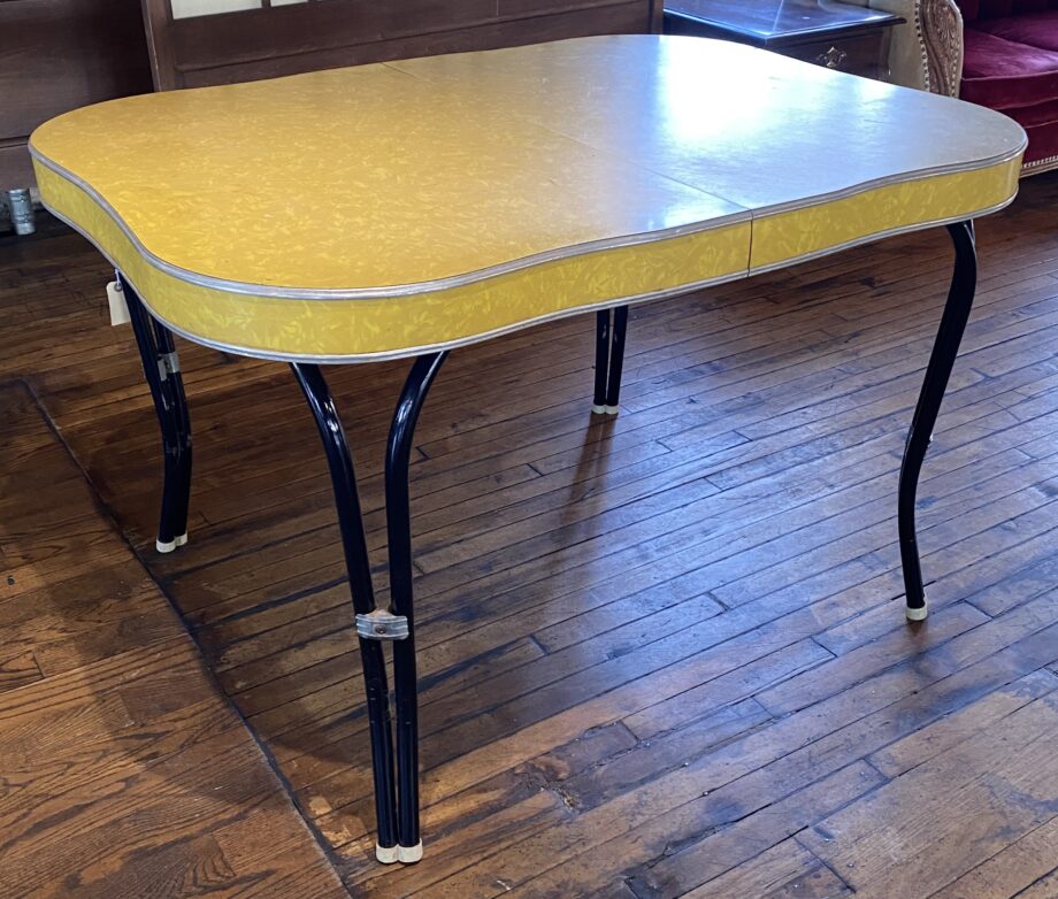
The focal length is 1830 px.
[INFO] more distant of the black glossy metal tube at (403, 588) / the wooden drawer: wooden drawer
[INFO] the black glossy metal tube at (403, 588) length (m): 0.62
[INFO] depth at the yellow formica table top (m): 2.40
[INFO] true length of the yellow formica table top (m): 1.30
